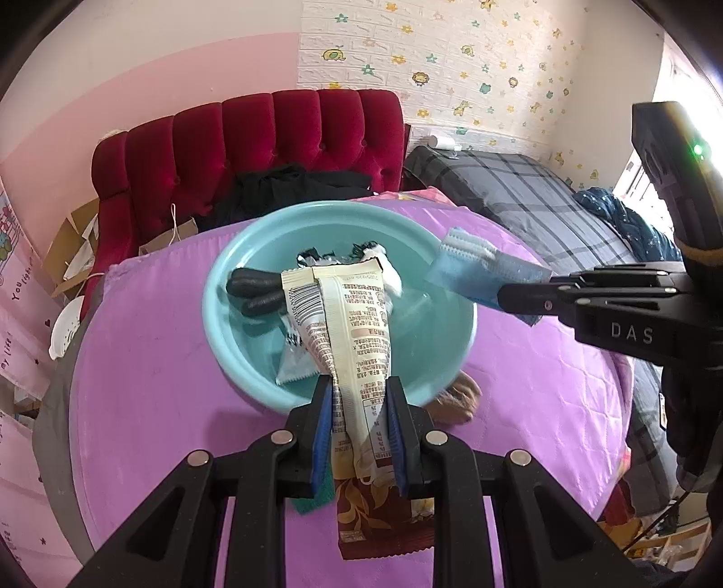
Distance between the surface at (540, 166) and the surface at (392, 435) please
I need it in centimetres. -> Looks like 213.7 cm.
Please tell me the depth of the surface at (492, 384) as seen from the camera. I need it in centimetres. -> 31.2 cm, roughly.
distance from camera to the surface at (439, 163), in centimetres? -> Around 111.2 cm.
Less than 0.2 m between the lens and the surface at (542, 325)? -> no
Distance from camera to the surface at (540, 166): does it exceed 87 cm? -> yes
